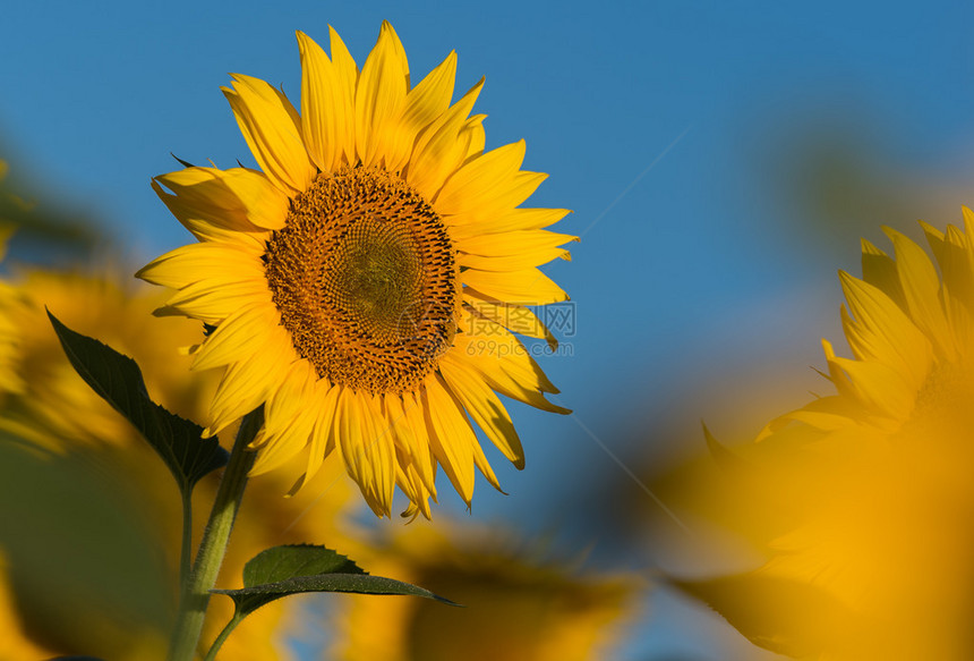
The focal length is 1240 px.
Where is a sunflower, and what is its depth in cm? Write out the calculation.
Position in the image: (366, 274)
Edge pixels: (301, 33), (427, 516)
Size in pixels = √((427 - 301)² + (516 - 33)²) = 499 px
Actual size ≈ 20.7 cm
Depth = focal length · actual size / size in pixels = 1240 · 20.7 / 499 = 51.4 cm
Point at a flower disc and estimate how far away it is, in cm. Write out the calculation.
Position in the image: (364, 281)
Edge pixels: (336, 172), (395, 392)
Size in pixels = √((395 - 336)² + (392 - 172)²) = 228 px
Actual size ≈ 9.5 cm
Depth = focal length · actual size / size in pixels = 1240 · 9.5 / 228 = 51.7 cm
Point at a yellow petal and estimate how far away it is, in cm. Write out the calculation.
Position in the image: (381, 99)
Edge pixels: (372, 164), (390, 25)
Size in pixels = √((390 - 372)² + (164 - 25)²) = 140 px
Actual size ≈ 5.8 cm
Depth = focal length · actual size / size in pixels = 1240 · 5.8 / 140 = 51.4 cm
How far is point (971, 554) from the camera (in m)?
0.527
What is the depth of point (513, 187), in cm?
54.3
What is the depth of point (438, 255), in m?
0.547
